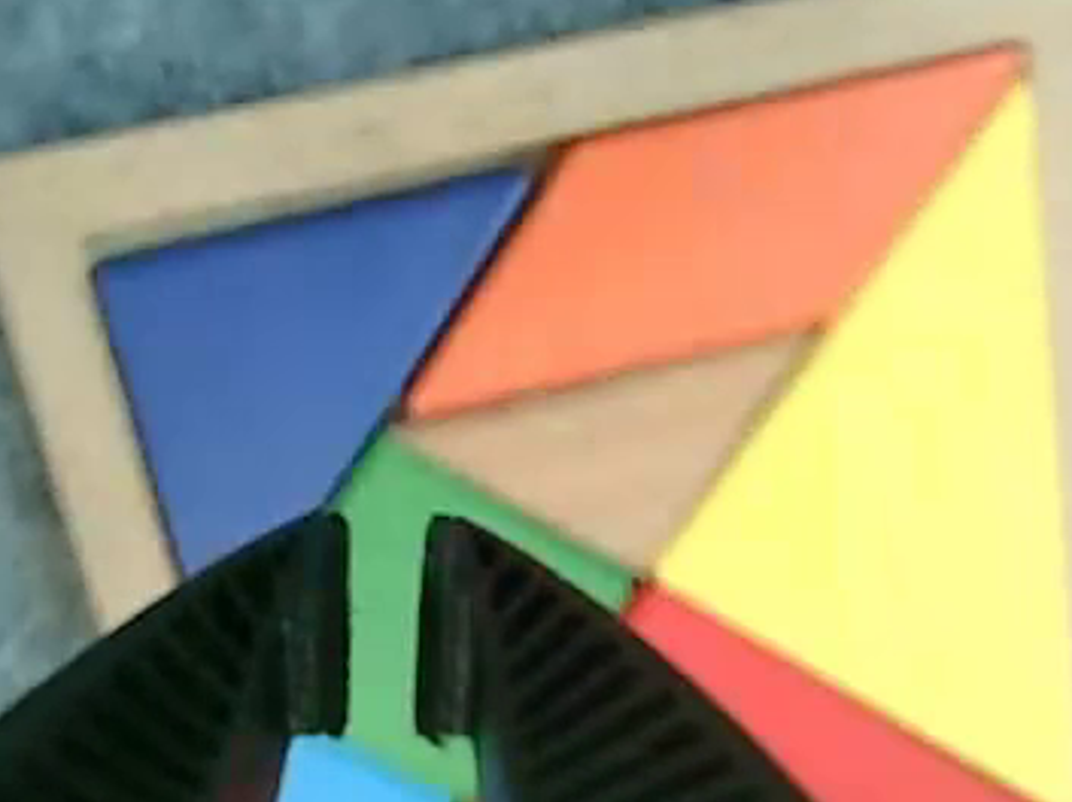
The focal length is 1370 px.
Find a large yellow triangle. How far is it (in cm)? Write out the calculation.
Position in the image: (876, 533)
Edge pixels: (719, 478), (1055, 453)
Span in pixels = sqrt((1055 - 719)^2 + (478 - 453)^2) = 337 px
Real span ≈ 3.9 cm
Distance from the camera = focal length * real span / span in pixels = 1370 * 3.9 / 337 = 15.9 cm
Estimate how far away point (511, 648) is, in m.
0.108
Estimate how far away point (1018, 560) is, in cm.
16.0
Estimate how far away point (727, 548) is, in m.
0.156
